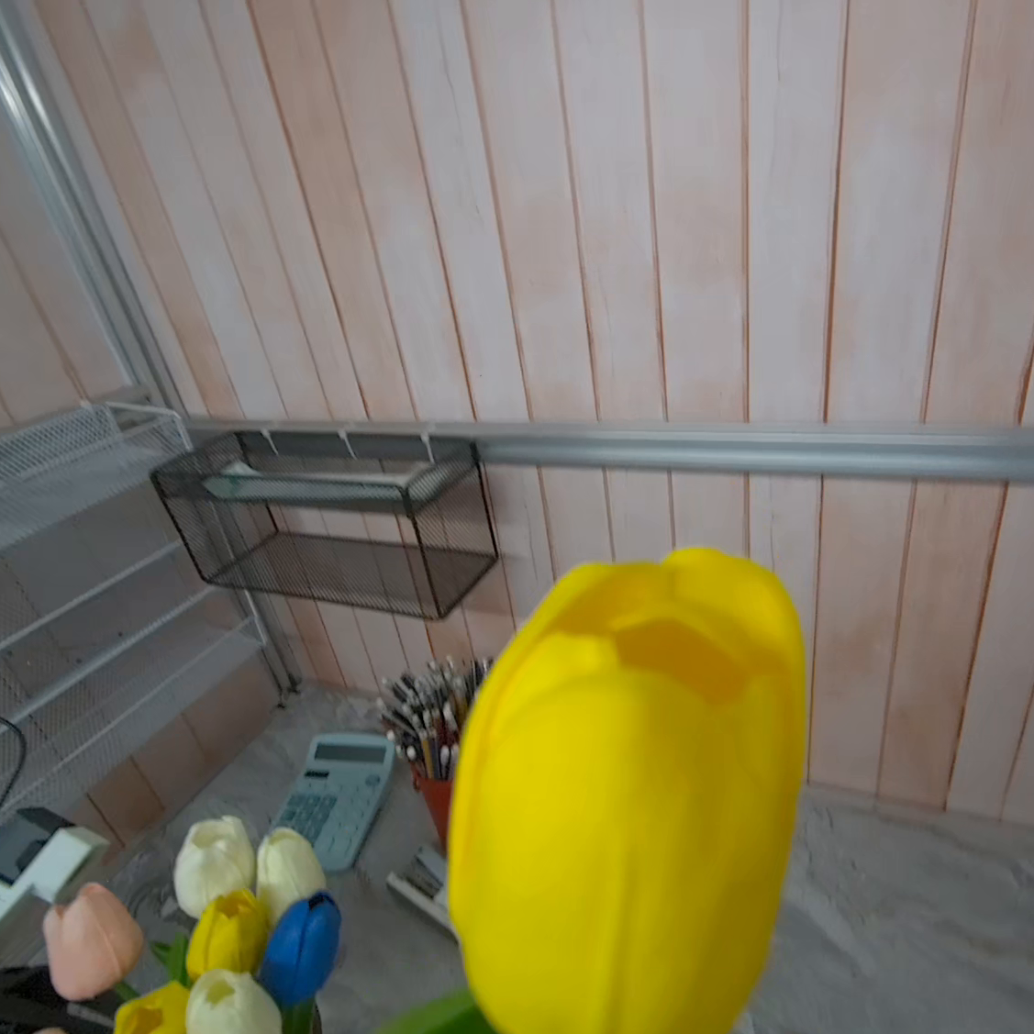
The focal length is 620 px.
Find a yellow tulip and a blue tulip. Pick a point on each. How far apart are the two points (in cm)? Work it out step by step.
Yellow tulip: pixel (232, 930), depth ≈ 29.0 cm
Blue tulip: pixel (305, 938), depth ≈ 29.8 cm
Offset across the image ≈ 3.2 cm
Depth offset = 29.8 - 29.0 = 0.8 cm
Straight-line distance = √(offset across the image² + depth offset²) = √(3.2² + 0.8²) = 3.3 cm
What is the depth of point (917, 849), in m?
0.622
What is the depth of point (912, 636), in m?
0.567
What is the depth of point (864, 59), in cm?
39.6
